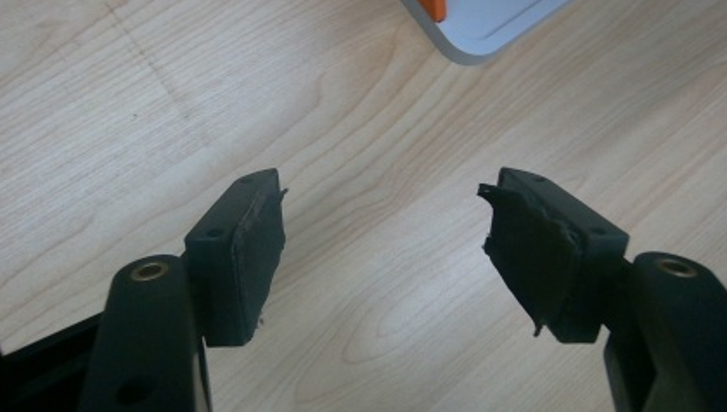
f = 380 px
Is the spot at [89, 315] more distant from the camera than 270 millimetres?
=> no
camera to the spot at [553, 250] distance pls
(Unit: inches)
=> 3.3
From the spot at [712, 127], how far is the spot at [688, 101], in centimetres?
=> 2.3
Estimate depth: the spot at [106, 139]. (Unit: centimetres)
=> 18.7
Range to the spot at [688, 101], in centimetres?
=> 24.1
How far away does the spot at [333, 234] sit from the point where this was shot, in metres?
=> 0.197
